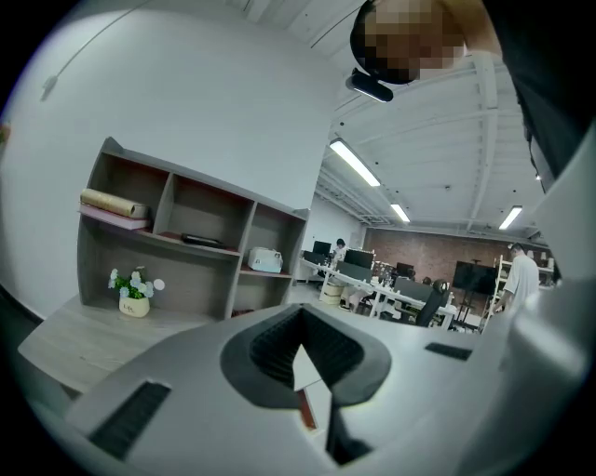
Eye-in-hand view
Depth-wise, of the spot at pixel 189,307 and the spot at pixel 331,180, the nearer is the spot at pixel 189,307.
Out of the spot at pixel 388,255 and the spot at pixel 414,244, the one further from the camera is the spot at pixel 388,255.
The range from the camera to the spot at pixel 239,291 is 0.6m.
The spot at pixel 386,174 lies at roughly 2.3m from the camera.
